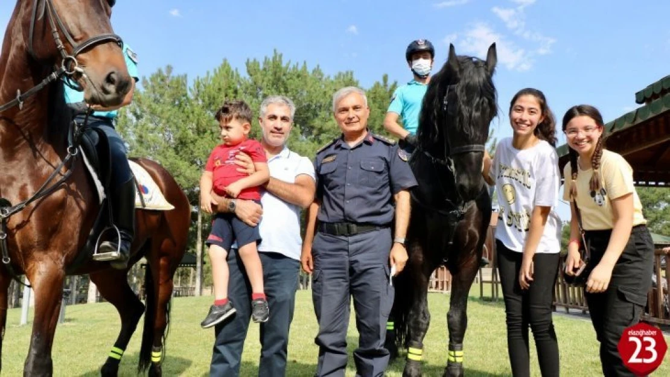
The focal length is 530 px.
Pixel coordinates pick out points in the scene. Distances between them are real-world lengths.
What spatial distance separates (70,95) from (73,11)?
146 centimetres

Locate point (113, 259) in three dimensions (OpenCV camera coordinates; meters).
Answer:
(-1.58, 0.50, 3.75)

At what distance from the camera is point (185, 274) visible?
51.1 m

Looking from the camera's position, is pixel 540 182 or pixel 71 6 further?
pixel 540 182

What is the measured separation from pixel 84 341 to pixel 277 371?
6862 mm

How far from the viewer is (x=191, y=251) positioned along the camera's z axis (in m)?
37.6

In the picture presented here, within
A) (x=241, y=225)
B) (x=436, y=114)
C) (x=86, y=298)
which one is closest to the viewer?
(x=241, y=225)

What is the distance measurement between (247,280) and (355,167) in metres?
1.09

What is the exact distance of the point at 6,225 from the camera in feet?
10.0

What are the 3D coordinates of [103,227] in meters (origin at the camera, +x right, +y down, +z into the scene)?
(-1.68, 0.28, 3.82)

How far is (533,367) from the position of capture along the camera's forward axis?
5.96 meters

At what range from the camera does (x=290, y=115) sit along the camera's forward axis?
379cm

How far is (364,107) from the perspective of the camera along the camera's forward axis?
374 centimetres

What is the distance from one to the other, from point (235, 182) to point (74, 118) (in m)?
1.30

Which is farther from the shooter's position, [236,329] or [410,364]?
[410,364]

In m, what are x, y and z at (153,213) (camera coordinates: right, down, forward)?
(-1.89, 0.26, 5.48)

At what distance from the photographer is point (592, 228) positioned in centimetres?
354

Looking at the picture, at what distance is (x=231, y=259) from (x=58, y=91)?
60.7 inches

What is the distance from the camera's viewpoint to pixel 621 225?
10.6 feet

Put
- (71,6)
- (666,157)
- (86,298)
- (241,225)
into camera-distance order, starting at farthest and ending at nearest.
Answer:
(86,298), (666,157), (241,225), (71,6)

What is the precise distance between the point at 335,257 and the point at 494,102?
170 cm

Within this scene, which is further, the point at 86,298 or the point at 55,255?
the point at 86,298

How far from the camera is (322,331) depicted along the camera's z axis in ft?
11.6
